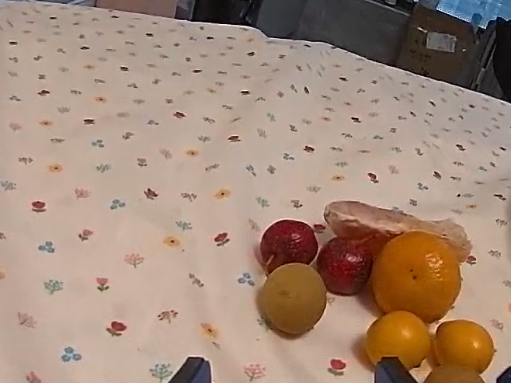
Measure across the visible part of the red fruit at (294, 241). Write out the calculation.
Physical size ≈ 2.5 cm
Edge pixels: (260, 250), (315, 237)
Size in pixels = √((315 − 260)² + (250 − 237)²) = 57 px
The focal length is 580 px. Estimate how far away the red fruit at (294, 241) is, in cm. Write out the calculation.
Depth = focal length × physical size ÷ size in pixels = 580 × 2.5 ÷ 57 = 25.4 cm
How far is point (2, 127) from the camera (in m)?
0.28
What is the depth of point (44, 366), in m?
0.18
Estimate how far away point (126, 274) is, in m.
0.23
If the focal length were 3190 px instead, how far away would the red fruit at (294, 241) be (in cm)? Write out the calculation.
Depth = focal length × physical size ÷ size in pixels = 3190 × 2.5 ÷ 57 = 139.9 cm
